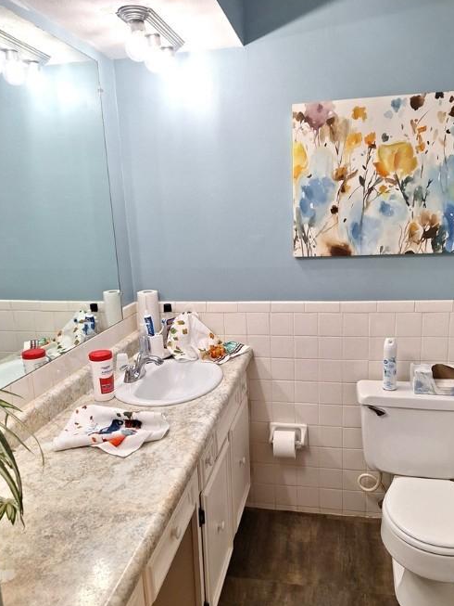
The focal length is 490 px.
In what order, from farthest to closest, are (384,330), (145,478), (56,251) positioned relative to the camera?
(384,330) → (56,251) → (145,478)

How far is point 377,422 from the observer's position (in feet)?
6.79

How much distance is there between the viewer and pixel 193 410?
1.65 meters

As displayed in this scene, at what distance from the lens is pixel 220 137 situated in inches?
86.2

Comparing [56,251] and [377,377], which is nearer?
[56,251]

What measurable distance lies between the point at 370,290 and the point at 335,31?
3.52 ft

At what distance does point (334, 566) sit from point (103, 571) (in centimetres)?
148

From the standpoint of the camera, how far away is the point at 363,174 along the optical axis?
6.75 feet

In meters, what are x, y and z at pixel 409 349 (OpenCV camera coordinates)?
(0.81, 0.21, 2.17)

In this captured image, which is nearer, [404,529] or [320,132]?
[404,529]

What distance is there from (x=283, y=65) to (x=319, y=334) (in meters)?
1.17

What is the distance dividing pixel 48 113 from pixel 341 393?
5.57 ft

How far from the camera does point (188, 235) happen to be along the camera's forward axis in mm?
2303

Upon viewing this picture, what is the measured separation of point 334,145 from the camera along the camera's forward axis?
6.77 feet

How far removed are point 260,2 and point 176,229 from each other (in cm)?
101

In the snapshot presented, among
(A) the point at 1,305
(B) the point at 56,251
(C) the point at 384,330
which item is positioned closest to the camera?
(A) the point at 1,305

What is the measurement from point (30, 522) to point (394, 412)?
1.50m

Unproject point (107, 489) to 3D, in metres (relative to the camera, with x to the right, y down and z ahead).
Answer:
(-0.30, 0.47, 1.20)

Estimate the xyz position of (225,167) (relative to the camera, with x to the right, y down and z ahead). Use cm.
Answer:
(-1, -61, 221)

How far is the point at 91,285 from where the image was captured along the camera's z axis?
204cm

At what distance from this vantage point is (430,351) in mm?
2151

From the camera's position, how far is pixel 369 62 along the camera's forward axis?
200cm

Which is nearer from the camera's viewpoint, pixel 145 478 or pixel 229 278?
pixel 145 478
